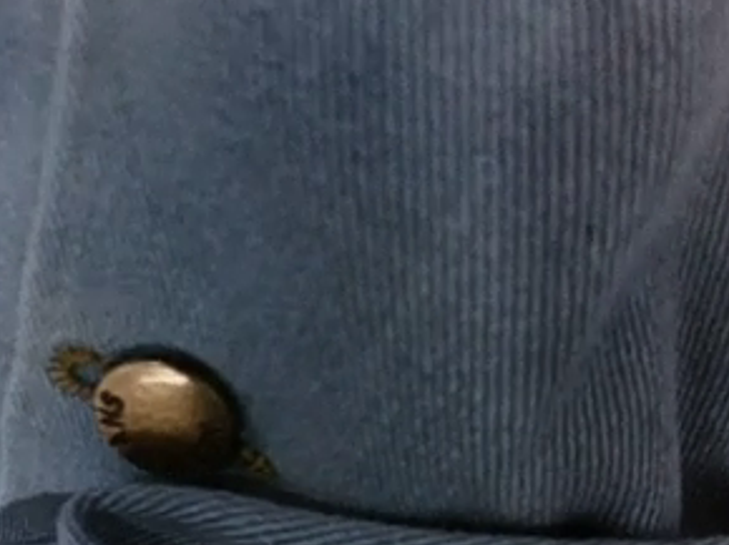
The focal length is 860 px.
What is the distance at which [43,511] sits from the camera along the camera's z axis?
0.102 meters

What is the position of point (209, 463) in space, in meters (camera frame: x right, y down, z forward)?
(-0.017, 0.021, 0.091)

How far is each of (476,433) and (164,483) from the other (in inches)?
1.44

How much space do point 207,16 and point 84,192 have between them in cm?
2.3

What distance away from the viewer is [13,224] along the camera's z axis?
9.8 centimetres

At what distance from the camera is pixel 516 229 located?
70 millimetres

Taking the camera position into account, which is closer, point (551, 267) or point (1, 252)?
point (551, 267)

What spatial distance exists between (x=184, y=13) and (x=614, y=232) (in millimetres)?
41

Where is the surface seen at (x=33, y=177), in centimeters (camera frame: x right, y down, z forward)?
(-3.8, -1.1, 9.3)

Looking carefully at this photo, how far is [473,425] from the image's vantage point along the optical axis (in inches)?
3.11

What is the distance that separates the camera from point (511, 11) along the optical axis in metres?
0.063

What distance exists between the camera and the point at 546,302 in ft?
0.239

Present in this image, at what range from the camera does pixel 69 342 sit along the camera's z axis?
0.090m

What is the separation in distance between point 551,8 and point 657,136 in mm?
14

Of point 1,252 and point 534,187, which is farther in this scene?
point 1,252

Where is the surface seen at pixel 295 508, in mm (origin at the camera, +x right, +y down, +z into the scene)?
(-7, 24, 84)

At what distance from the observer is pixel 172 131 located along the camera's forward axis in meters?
0.076

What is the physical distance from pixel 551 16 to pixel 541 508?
0.046 metres

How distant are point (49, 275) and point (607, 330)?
0.057 m

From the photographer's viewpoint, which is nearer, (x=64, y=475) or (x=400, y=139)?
(x=400, y=139)

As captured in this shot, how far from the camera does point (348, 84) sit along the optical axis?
0.226 feet
